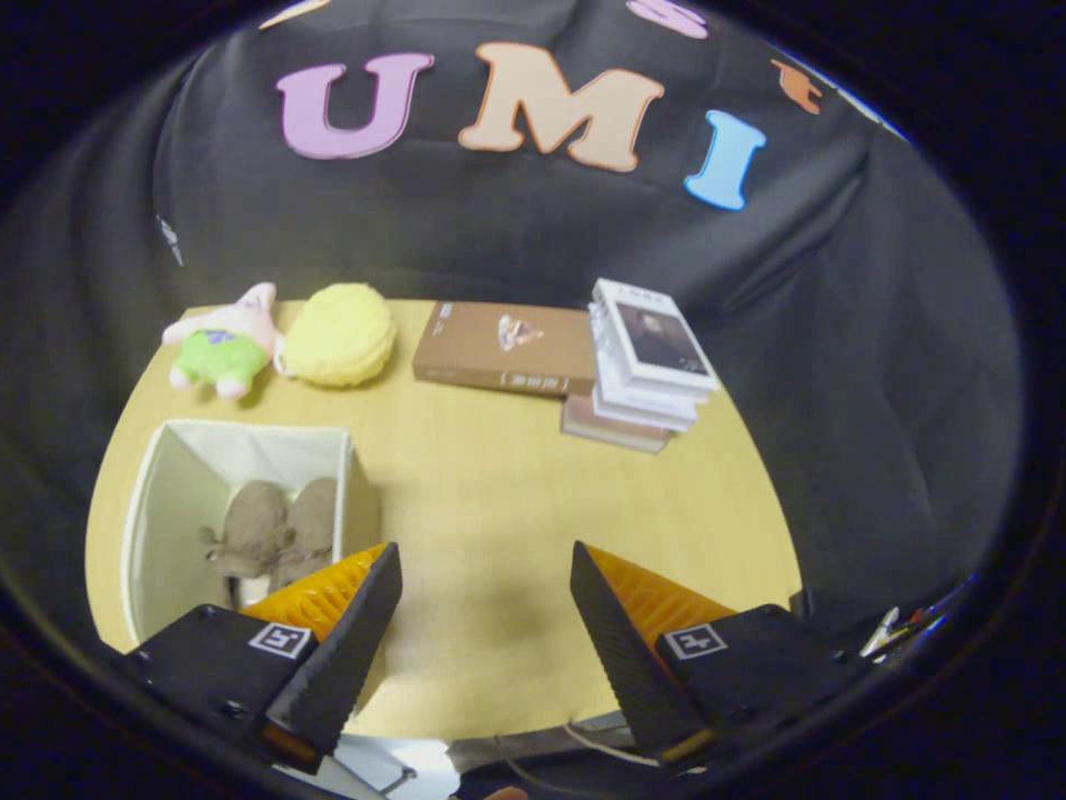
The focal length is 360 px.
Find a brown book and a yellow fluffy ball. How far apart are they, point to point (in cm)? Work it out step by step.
Brown book: pixel (494, 346), depth ≈ 53.6 cm
Yellow fluffy ball: pixel (341, 331), depth ≈ 44.5 cm
Offset across the image ≈ 20.5 cm
Depth offset = 53.6 − 44.5 = 9.1 cm
Total distance = √(offset across the image² + depth offset²) = √(20.5² + 9.1²) = 22.4 cm
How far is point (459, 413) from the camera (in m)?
0.513
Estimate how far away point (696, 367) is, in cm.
51.6
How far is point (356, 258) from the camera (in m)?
0.733
